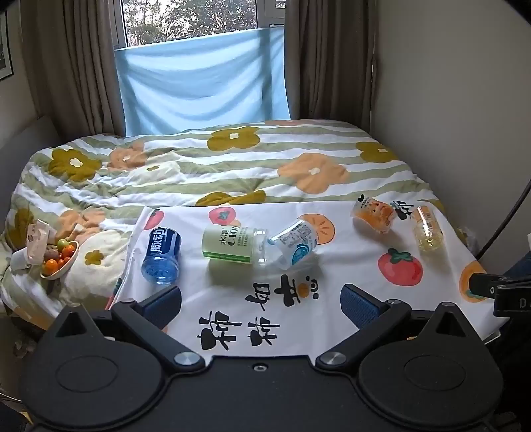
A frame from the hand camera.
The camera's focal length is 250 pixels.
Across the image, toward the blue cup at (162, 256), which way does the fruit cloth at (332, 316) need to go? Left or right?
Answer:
Left
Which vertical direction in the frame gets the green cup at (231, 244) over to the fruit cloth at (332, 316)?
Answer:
Down
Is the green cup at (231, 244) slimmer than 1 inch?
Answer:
No
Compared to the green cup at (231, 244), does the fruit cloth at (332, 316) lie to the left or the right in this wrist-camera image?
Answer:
Right
